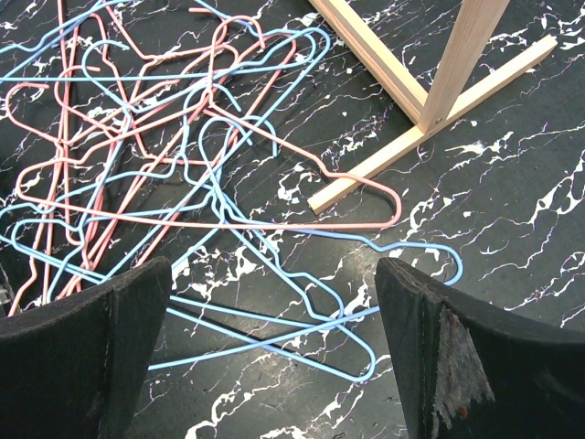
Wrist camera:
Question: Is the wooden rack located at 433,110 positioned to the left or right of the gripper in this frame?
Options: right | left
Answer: right

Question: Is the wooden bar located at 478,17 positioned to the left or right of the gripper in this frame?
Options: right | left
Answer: right

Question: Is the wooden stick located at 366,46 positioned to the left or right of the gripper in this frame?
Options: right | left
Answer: right

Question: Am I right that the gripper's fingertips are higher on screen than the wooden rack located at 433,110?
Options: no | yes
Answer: no

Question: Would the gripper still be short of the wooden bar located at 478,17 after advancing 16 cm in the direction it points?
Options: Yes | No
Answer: No

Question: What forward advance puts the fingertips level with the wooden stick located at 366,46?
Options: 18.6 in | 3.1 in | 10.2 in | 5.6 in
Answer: 10.2 in

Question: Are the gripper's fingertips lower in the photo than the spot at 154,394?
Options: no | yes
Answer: no

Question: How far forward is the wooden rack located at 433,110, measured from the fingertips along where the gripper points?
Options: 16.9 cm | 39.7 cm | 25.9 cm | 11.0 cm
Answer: 16.9 cm

